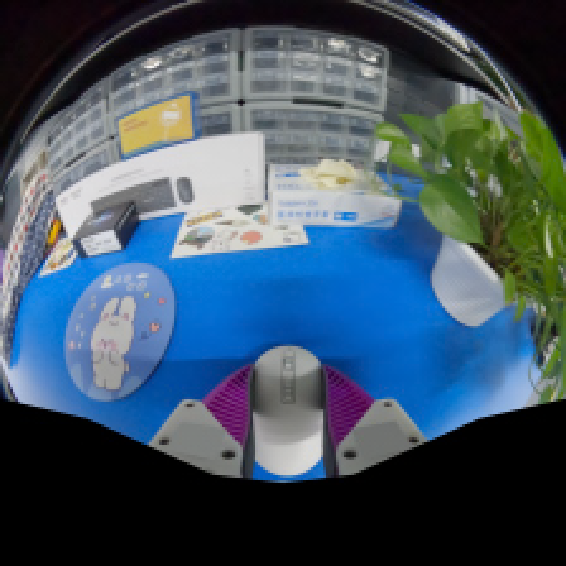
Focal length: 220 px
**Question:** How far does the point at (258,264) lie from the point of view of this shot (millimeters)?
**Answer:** 296 millimeters or so.

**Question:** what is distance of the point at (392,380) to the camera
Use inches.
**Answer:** That's 7.5 inches.

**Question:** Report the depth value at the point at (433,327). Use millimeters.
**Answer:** Its depth is about 230 millimeters.

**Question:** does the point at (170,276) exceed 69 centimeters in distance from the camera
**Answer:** no

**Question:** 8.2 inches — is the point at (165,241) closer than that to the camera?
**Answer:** no

